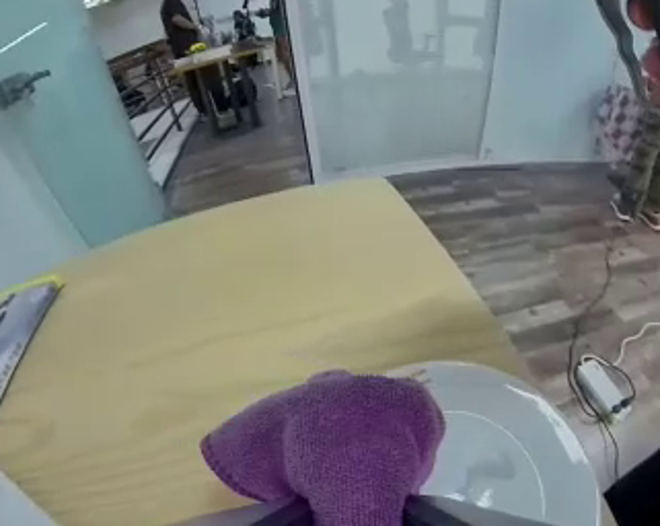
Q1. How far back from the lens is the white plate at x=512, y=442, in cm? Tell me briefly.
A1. Maybe 13.1 centimeters.

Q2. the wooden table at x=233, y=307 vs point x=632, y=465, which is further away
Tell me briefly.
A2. Point x=632, y=465.

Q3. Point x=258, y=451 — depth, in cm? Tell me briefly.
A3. Roughly 9.2 centimeters.

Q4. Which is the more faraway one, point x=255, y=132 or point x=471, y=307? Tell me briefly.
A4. Point x=255, y=132.

